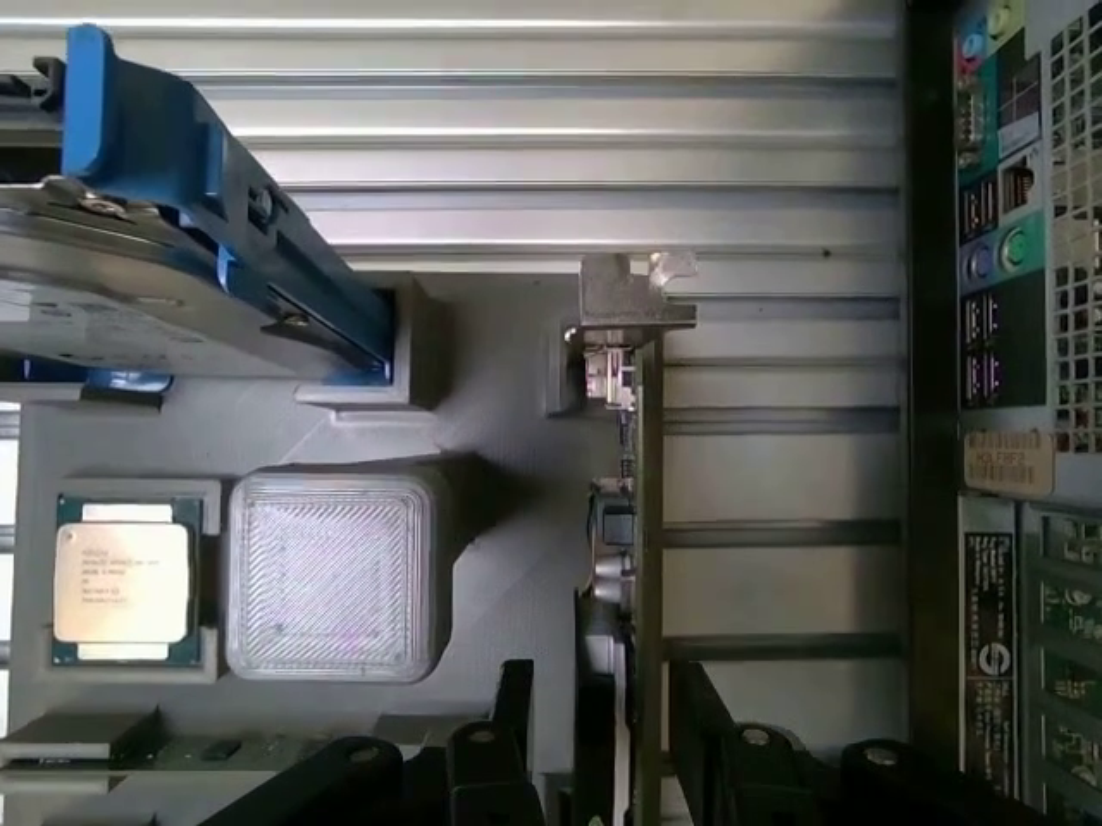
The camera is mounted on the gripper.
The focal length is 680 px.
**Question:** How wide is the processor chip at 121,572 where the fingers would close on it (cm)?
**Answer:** ~4.2 centimeters

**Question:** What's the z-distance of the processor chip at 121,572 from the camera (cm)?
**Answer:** ~21.3 centimeters

